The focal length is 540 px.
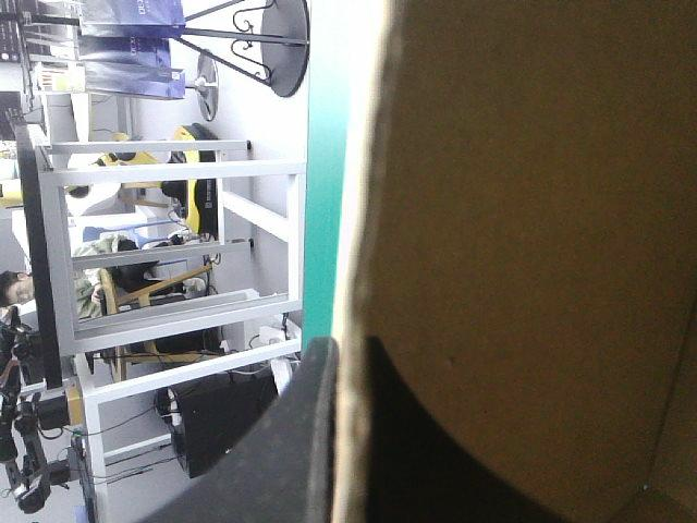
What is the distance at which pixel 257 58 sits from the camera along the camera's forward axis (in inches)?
141.71

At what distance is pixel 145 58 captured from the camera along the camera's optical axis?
2.97 metres

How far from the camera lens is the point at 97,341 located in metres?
2.38

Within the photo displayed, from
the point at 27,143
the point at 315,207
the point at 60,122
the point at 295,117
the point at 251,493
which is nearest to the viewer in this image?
the point at 251,493

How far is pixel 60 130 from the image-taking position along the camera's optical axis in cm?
469.2

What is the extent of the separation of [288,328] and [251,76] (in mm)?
1644

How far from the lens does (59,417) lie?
2420 mm

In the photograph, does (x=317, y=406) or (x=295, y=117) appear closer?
(x=317, y=406)

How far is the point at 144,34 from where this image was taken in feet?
9.70

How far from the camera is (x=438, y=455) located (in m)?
0.07

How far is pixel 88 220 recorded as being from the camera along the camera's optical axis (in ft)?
16.67

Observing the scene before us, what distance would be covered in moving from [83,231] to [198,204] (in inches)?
45.63

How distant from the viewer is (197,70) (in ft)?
15.46

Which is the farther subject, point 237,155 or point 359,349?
point 237,155

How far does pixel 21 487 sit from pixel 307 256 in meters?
2.69

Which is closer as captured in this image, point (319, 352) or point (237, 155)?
point (319, 352)

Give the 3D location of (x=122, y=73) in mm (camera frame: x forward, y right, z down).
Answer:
(2942, -1204, -878)

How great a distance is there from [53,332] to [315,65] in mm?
2024

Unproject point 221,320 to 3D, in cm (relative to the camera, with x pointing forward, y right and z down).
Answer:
(274.6, -62.8, 43.5)

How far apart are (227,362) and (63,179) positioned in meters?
1.18

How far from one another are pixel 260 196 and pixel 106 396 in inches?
67.55

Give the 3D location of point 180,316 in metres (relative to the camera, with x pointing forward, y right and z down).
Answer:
(2.736, -0.834, 0.411)

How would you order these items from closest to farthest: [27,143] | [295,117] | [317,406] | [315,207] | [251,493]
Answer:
1. [251,493]
2. [317,406]
3. [315,207]
4. [27,143]
5. [295,117]
